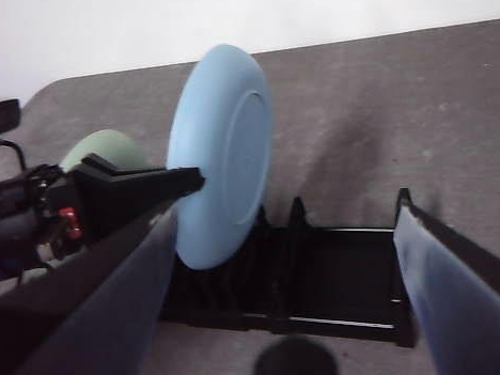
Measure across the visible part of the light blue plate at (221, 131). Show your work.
Actual size ≈ 18.6 cm
Opposite edges: (206, 267), (230, 45)
Size in the image = √((230 - 206)² + (267 - 45)²) = 223 px
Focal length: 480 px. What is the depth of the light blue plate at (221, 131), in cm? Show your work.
Depth = focal length · actual size / size in the image = 480 · 18.6 / 223 = 40.0 cm
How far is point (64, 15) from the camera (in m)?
0.96
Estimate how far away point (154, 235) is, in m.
0.11
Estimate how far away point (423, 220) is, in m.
0.12
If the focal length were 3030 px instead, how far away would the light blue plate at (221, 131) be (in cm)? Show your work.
Depth = focal length · actual size / size in the image = 3030 · 18.6 / 223 = 252.7 cm
